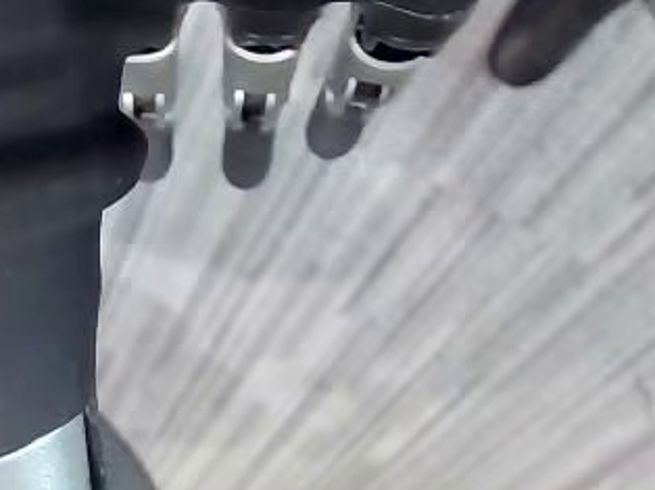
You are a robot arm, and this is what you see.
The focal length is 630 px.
Question: how much deeper in the frame is pixel [220, 472] than pixel [332, 255]
[centimetres] Roughly is fine. Use a full sentence.
Answer: In this image, pixel [220, 472] is behind pixel [332, 255] by roughly 17 centimeters.

Question: With pixel [576, 13] as zero, what's the depth of pixel [618, 393] (centimetres)? Roughly is fine. Use a full sentence.
Answer: Measured from the camera, pixel [618, 393] sits behind pixel [576, 13] by 29 centimeters.

Question: Which is farther from the spot the photo was taken from, pixel [366, 63] or pixel [520, 372]? Use a full sentence.
Answer: From the camera's viewpoint, the farther of pixel [366, 63] and pixel [520, 372] is pixel [520, 372].

Question: Estimate the camera's range to pixel [474, 55]. [centimetres] Roughly is fine. Use a full sentence.
Answer: In this image, the depth of pixel [474, 55] is roughly 62 centimeters.

Question: Let me check the distance from pixel [576, 13] to pixel [474, 55]. [centimetres] Roughly is fine. Use a full sentence.
Answer: From pixel [576, 13] to pixel [474, 55] it is 8 centimeters.

Question: Measure pixel [366, 63] to pixel [220, 472], straight line. [centimetres] Roughly is fine. Use a full sentence.
Answer: The distance separating pixel [366, 63] and pixel [220, 472] is roughly 83 centimeters.

